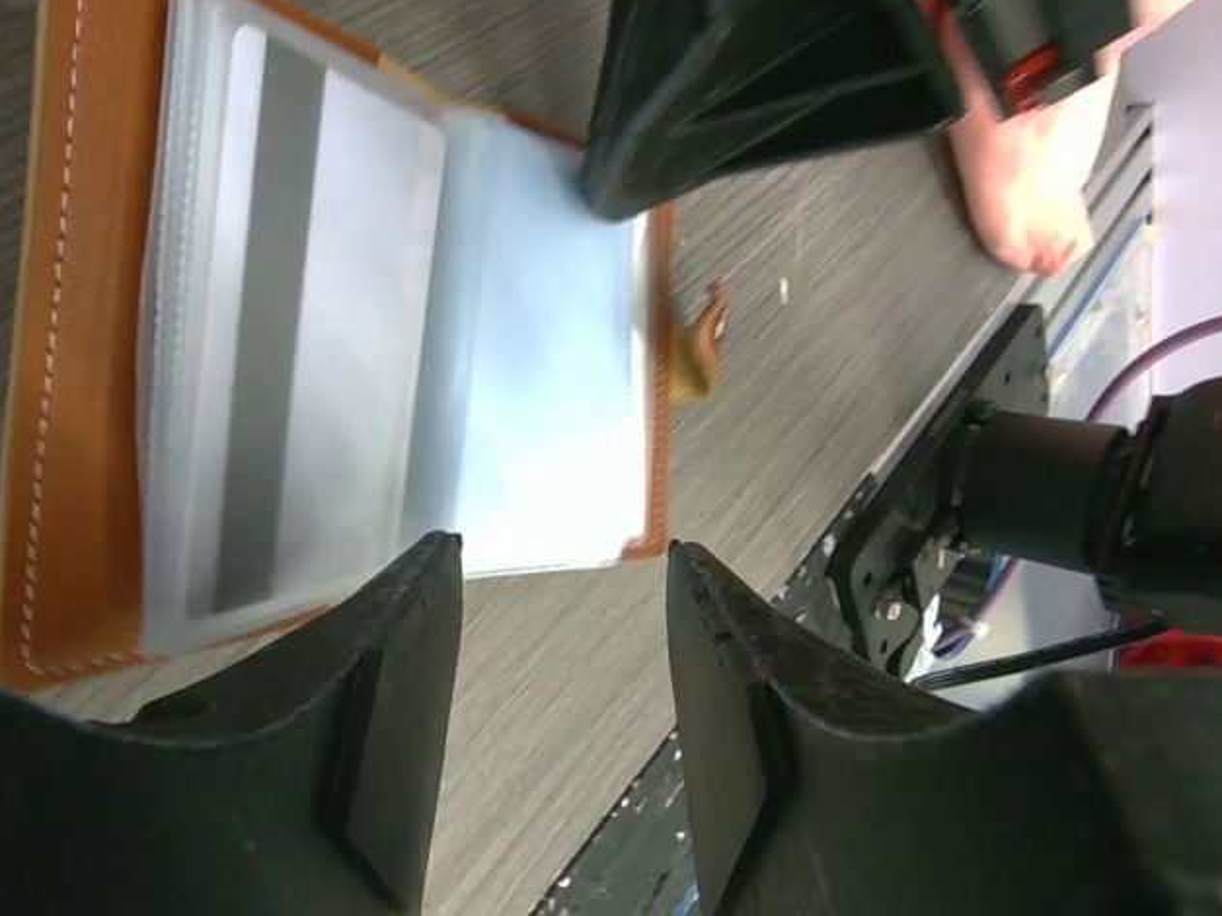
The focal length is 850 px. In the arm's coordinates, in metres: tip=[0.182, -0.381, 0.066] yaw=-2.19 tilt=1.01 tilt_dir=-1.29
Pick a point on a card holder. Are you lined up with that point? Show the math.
Card holder: pixel (80, 273)
Where the gripper would land if lowered straight down: (444, 522)
Error right in the picture ≈ -0.066 m
Error up in the picture ≈ 0.048 m
Picture right, in the arm's axes = (cos(yaw), sin(yaw)) = (cos(-2.19), sin(-2.19)) = (-0.580, -0.814)
Picture up, in the arm's axes = (-sin(yaw), cos(yaw)) = (0.814, -0.580)
Move = error right × picture right + error up × picture up = -0.066 × (-0.580, -0.814) + 0.048 × (0.814, -0.580) = (0.077, 0.026) m
New position = tip + move = (0.182, -0.381) + (0.077, 0.026) = (0.259, -0.355) m
Distance to move = √(0.077² + 0.026²) = 0.081 m
Lined up (within 0.02 m)? 0.081 ≥ 0.02, so no
